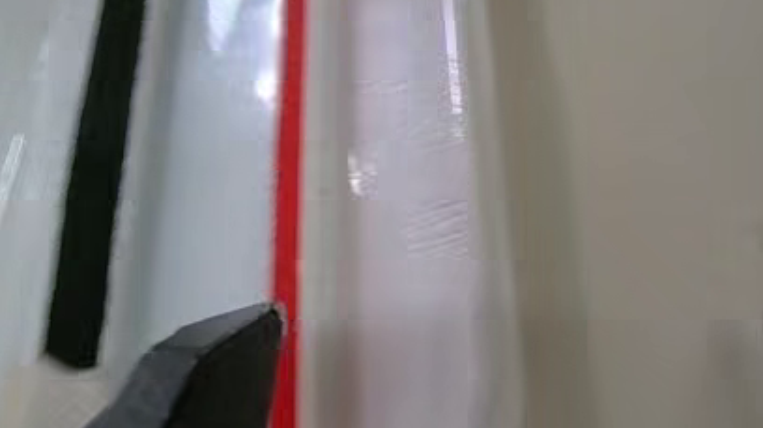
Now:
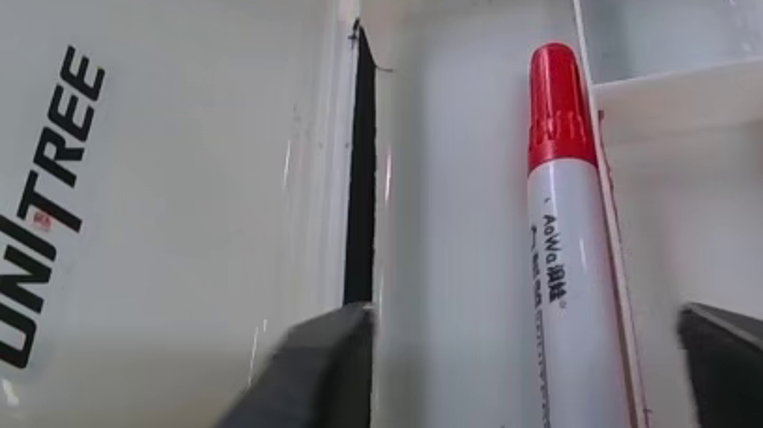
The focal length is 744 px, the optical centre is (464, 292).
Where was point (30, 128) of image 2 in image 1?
out of view
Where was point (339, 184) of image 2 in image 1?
[98, 0]
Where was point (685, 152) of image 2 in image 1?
out of view
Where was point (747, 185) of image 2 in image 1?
out of view
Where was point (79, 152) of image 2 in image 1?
out of view
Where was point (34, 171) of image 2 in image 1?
out of view
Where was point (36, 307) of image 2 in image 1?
out of view
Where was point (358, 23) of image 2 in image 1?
out of view
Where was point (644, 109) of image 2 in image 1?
out of view
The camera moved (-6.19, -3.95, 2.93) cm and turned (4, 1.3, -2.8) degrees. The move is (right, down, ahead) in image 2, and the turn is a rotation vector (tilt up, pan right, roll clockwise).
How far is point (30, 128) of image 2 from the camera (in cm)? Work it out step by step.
In image 1: out of view, so can't triangulate
Estimated depth ≈ 10.3 cm
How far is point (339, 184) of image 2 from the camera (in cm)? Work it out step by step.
In image 1: (98, 0)
Lens distortion: small
With the camera's turn undone = (98, 0) rotated by (-4, -1.3, 2.8) degrees = (100, 38)
Shift in x = 100 - 339 = -239 px
Pixels from centre = 100 - 464 = -364 px
Depth = (focal length * move right - pixels from centre * move ahead) / shift = (744 * (-6.19) - (-364) * 2.93) / (-239) = (-4605.36 - (-1066.52)) / (-239) = -3538.84 / (-239) = 14.8 cm
